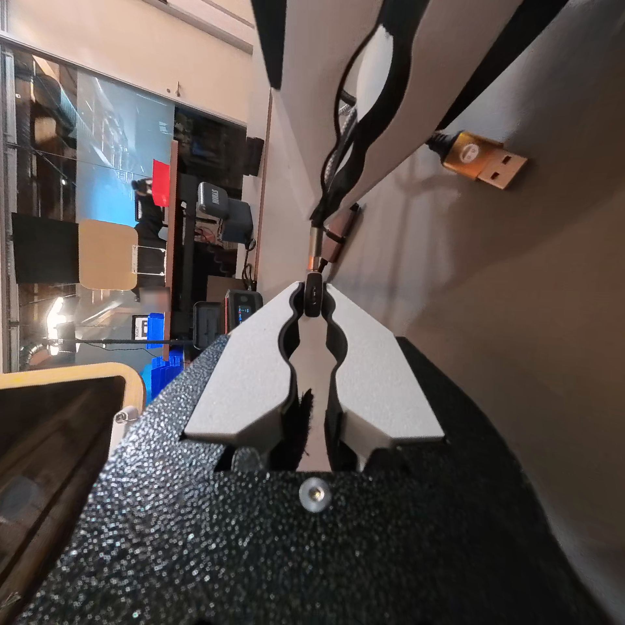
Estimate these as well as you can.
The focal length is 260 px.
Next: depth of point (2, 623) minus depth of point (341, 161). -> 10.2 centimeters
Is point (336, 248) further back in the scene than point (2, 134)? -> no
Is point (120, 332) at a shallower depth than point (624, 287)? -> no
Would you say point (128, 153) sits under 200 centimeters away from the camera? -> no
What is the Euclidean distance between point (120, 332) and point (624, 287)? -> 408.5 centimeters
